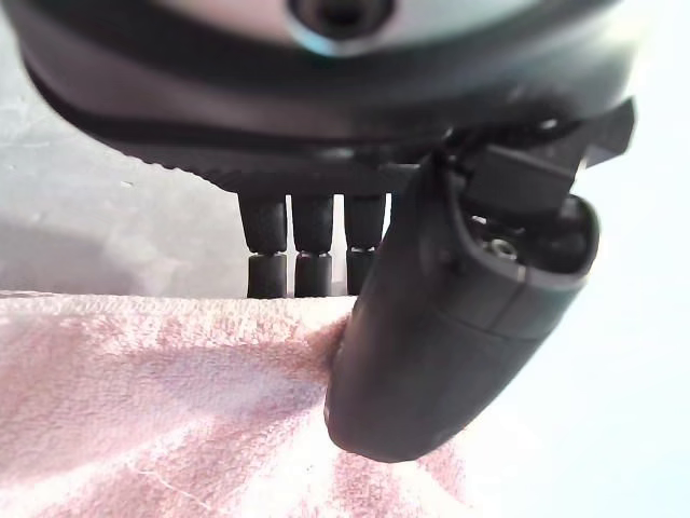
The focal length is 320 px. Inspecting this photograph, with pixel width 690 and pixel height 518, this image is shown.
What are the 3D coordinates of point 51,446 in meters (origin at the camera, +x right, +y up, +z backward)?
(-0.093, -0.055, -0.103)

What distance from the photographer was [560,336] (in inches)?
8.74

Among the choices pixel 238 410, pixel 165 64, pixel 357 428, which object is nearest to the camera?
pixel 165 64

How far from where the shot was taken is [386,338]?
0.066m

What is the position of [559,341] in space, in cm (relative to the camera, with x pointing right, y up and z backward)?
(14.5, -4.7, -22.2)

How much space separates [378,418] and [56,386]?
0.336ft

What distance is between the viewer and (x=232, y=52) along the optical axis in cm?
4.4

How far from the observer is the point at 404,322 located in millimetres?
62

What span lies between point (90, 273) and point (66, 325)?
0.098m

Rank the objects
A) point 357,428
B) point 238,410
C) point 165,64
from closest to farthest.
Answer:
point 165,64
point 357,428
point 238,410

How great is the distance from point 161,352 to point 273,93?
8.7cm

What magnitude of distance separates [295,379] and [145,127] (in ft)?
0.268

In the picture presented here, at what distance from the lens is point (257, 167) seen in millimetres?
67

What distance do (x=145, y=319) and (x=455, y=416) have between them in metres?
0.094

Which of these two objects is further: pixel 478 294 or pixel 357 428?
pixel 357 428

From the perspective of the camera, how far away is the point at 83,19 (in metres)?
0.044

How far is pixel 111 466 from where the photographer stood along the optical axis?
10.6 cm

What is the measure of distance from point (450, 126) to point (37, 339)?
136 millimetres

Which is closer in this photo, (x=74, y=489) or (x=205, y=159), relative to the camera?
(x=205, y=159)

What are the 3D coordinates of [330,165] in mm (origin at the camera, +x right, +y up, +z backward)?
(-3, 21, -65)

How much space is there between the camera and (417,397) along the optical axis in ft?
0.225

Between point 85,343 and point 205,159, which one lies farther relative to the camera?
point 85,343

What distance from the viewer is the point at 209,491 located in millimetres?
105
